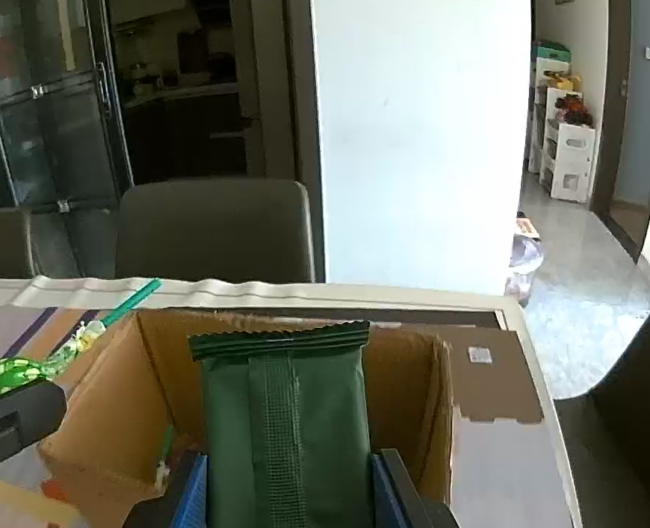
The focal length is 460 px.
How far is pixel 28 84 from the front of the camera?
147.1 centimetres

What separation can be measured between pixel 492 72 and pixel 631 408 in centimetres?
93.5

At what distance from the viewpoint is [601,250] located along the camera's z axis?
2492 mm

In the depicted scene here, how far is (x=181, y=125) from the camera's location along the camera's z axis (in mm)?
3350

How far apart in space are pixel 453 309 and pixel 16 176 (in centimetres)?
192.7

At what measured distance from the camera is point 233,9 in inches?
55.21

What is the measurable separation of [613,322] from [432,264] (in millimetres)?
1093

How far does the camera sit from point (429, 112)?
1.237 m

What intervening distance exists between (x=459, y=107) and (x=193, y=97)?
101.44 inches

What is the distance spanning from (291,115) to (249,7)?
448 mm

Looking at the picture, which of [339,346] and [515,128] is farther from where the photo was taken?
[515,128]

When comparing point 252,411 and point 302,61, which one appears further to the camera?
point 302,61

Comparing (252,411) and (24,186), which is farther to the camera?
(24,186)

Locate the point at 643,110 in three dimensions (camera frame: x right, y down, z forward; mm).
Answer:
(2196, -1156, 2509)

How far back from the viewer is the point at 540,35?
369.1 cm

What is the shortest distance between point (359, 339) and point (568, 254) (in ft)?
8.831

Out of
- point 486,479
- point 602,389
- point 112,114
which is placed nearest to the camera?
point 486,479

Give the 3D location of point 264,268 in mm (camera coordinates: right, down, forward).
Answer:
(-100, 7, 770)

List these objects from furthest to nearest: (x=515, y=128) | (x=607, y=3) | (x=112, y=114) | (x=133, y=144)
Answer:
(x=607, y=3) → (x=133, y=144) → (x=112, y=114) → (x=515, y=128)

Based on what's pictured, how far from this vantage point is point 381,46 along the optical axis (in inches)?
46.10

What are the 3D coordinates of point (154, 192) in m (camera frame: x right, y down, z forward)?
(-0.307, -0.138, 0.796)

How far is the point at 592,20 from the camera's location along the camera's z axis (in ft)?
8.849

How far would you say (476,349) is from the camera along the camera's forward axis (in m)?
0.524
